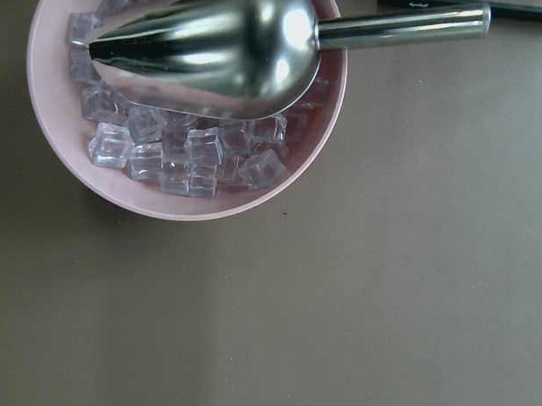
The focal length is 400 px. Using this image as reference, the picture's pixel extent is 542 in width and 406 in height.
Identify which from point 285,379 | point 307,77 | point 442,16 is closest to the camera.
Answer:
point 442,16

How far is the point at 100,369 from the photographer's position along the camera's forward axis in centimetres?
34.7

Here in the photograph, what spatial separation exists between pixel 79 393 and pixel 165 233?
0.509 feet

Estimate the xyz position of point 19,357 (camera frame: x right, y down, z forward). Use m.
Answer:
(-0.215, 0.133, 0.346)

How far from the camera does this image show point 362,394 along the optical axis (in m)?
0.35

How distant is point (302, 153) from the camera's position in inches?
10.69

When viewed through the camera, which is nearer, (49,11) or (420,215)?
(49,11)

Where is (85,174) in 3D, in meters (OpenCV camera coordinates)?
(-0.116, -0.018, 0.254)

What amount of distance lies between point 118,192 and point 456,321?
296 millimetres

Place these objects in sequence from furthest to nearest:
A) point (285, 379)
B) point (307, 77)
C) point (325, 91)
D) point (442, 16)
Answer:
1. point (285, 379)
2. point (325, 91)
3. point (307, 77)
4. point (442, 16)

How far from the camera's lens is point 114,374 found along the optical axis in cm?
34.7

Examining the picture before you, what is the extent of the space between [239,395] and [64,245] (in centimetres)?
19.9

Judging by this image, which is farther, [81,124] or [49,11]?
[81,124]

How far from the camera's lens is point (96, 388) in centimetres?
34.7

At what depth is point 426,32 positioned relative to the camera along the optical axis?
227 millimetres

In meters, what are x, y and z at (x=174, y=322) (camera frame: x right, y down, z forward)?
(-0.083, 0.103, 0.348)

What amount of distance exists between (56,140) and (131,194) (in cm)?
5.5

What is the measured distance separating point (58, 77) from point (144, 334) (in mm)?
215

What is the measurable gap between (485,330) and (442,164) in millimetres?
151

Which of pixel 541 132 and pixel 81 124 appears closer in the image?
pixel 81 124

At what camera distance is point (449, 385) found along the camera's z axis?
13.76 inches

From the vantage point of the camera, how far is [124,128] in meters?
0.28

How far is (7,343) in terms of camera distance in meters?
0.35
